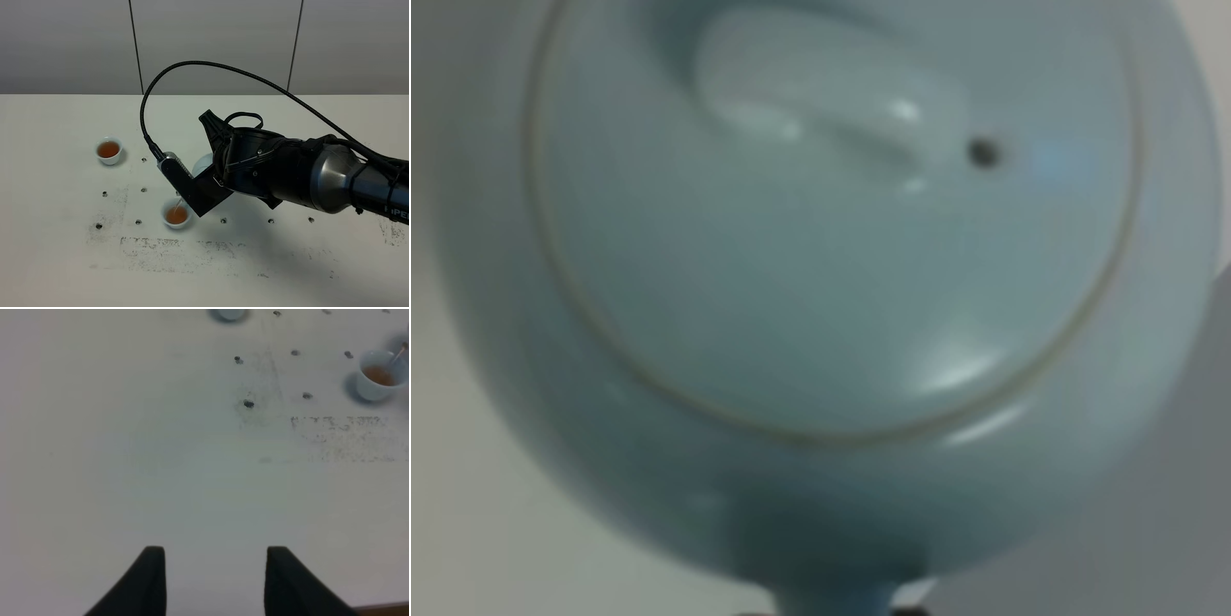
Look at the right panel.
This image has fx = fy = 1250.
* **camera range to the point at (x=455, y=447):** 27.4cm
* **Euclidean the point at (x=465, y=474)–the point at (x=430, y=601):** 5.1cm
* **foreground pick, the point at (x=596, y=612) vs the point at (x=465, y=474):** the point at (x=465, y=474)
* **direct distance the point at (x=428, y=290)–the point at (x=493, y=503):** 8.0cm
* **depth reading for the point at (x=493, y=503):** 29.6cm
* **depth to the point at (x=428, y=290):** 23.3cm
